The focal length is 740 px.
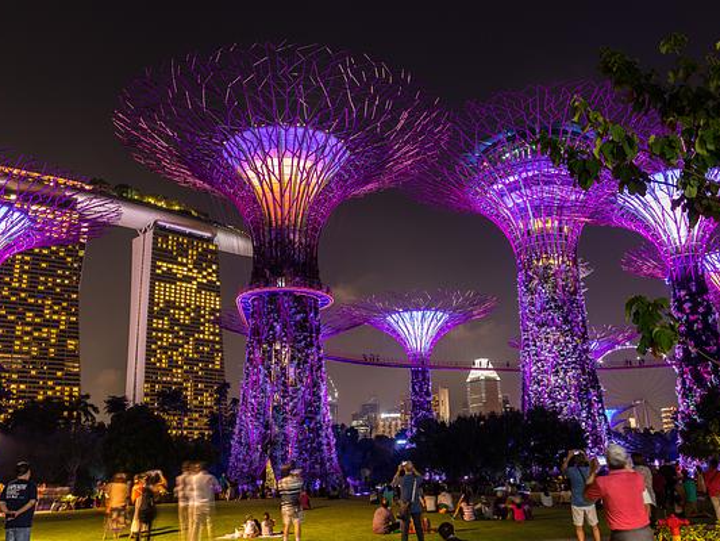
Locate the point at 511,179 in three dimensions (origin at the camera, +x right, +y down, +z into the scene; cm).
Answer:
(832, -501, 4039)

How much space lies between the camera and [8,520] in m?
9.84

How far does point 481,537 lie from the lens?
16255 mm

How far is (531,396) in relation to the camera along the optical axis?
41778 mm

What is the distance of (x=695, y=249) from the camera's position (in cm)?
3960

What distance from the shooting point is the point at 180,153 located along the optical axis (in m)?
33.5

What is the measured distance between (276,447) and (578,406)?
56.4 feet

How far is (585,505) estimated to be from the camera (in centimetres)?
1159

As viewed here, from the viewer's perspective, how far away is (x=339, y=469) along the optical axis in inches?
1418

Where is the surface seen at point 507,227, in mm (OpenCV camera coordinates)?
(8538, -2468, 42603)

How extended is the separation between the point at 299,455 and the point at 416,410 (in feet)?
95.6

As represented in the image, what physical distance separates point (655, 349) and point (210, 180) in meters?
31.1

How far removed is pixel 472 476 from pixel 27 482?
4475cm

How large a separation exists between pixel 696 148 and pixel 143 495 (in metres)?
13.3

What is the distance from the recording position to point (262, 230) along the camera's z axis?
115ft

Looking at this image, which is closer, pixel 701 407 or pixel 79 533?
pixel 79 533

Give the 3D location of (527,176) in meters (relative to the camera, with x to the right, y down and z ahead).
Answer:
(9.15, -5.13, 40.13)

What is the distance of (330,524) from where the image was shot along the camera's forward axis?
20728mm

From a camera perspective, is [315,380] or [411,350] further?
[411,350]

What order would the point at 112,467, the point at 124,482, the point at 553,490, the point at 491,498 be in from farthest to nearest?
the point at 112,467, the point at 553,490, the point at 491,498, the point at 124,482

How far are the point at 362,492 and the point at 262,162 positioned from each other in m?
26.1

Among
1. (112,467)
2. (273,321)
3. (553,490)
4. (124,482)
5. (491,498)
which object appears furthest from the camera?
(112,467)

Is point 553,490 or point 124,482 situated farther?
point 553,490
